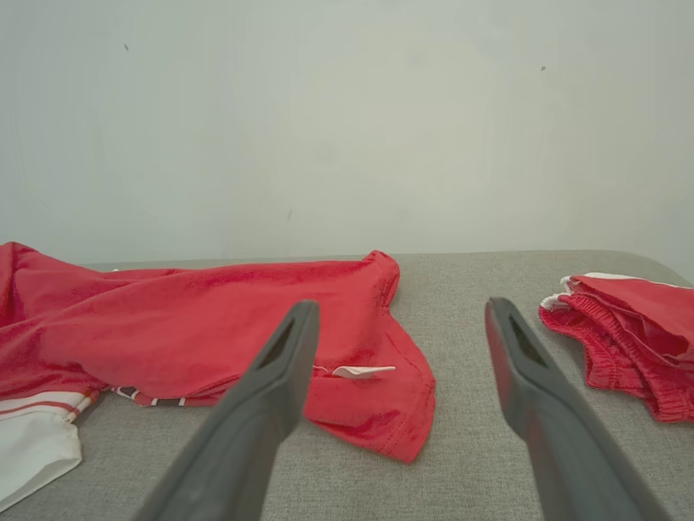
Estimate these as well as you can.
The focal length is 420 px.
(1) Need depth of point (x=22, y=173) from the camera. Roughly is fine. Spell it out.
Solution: seventy-four centimetres
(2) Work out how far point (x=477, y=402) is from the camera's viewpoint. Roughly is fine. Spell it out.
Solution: twenty-six centimetres
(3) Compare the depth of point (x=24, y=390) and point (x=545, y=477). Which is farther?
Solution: point (x=24, y=390)
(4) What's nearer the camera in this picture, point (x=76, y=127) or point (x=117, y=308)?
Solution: point (x=117, y=308)
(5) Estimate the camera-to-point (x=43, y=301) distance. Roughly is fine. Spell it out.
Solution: thirty-seven centimetres
